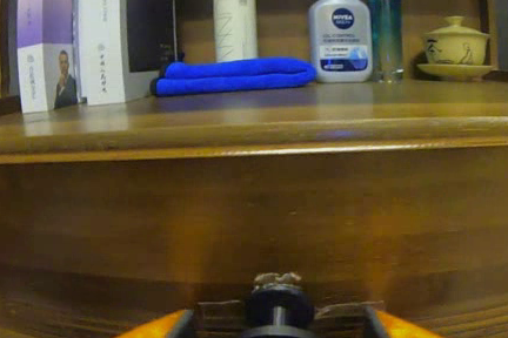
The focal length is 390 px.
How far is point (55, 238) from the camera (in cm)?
14.4
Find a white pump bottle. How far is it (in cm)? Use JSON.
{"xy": [234, 1], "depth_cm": 34.4}
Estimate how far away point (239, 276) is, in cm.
14.6
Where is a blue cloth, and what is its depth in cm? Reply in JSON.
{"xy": [271, 72], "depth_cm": 32.1}
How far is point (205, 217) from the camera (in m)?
0.139
